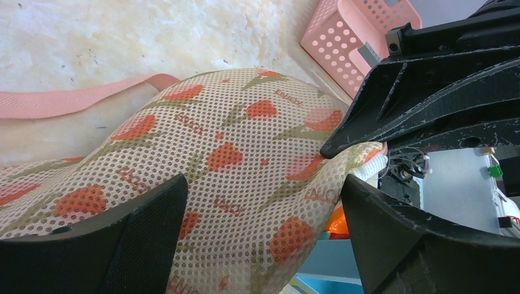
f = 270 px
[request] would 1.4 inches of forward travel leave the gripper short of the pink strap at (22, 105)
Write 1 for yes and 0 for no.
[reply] 1
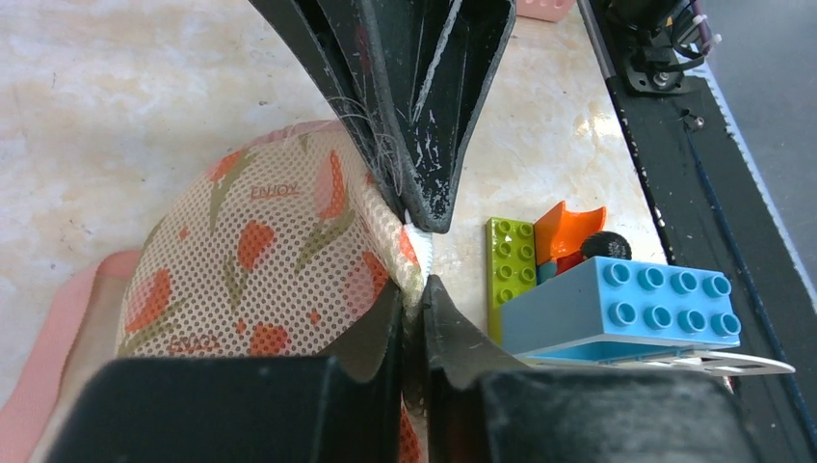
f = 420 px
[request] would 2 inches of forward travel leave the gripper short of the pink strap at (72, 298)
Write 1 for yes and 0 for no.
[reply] 0
